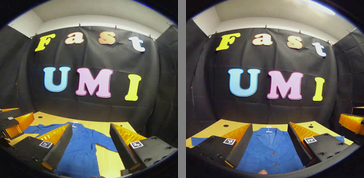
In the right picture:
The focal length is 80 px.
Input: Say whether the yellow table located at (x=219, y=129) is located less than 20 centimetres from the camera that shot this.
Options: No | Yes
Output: No
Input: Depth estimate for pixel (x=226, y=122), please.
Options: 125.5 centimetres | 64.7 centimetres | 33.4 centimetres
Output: 64.7 centimetres
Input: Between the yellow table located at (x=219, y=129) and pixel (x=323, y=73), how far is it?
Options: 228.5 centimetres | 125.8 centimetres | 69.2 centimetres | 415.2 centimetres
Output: 125.8 centimetres
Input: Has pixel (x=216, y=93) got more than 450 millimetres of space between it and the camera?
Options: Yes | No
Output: Yes
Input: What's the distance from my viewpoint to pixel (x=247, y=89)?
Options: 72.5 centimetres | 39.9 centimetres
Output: 72.5 centimetres
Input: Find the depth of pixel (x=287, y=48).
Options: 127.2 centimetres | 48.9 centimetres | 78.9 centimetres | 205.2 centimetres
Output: 78.9 centimetres
